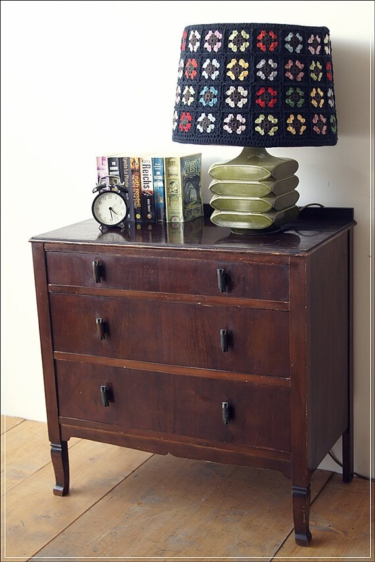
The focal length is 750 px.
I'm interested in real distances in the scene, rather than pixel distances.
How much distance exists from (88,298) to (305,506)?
0.76 metres

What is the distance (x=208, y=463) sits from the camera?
2285mm

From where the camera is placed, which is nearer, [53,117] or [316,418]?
[316,418]

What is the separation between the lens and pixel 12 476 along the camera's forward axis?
230 centimetres

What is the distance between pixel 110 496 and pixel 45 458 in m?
0.36

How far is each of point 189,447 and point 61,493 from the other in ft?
1.52

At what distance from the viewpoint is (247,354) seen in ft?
5.91

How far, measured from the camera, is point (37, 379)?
8.80ft

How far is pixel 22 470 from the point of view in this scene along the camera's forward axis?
234 centimetres

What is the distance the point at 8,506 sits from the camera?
213cm

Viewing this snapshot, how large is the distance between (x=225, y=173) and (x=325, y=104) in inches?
11.6

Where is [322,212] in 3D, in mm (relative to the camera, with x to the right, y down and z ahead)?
(371, -188, 2059)

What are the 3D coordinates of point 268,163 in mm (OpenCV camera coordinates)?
(199, -287, 1842)

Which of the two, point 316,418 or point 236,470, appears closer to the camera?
point 316,418

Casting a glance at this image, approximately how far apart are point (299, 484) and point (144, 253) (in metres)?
0.68

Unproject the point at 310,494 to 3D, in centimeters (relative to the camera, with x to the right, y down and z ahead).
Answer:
(32, 56, 196)

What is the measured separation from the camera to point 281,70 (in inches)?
68.1

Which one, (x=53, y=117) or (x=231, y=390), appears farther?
(x=53, y=117)

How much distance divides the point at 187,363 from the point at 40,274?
1.57ft

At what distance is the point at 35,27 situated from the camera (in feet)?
7.96

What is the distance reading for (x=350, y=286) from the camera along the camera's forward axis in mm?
2064
